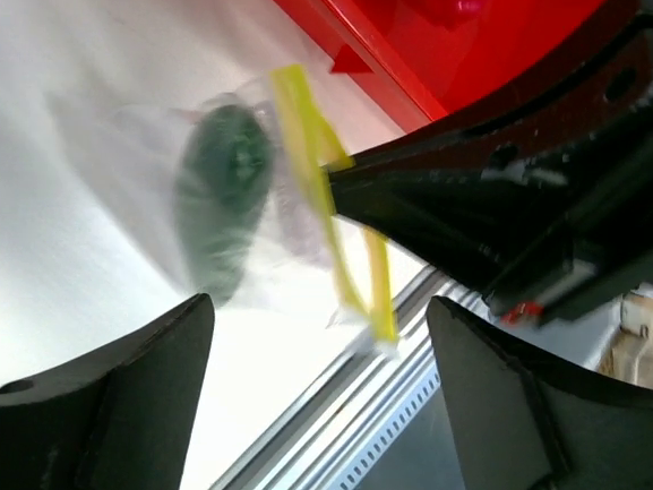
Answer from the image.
further back: the spot at (66, 32) or the spot at (149, 346) ... The spot at (66, 32).
further back: the spot at (532, 29) or the spot at (288, 404) ... The spot at (532, 29).
further back: the spot at (639, 163) or the spot at (144, 189) ... The spot at (144, 189).
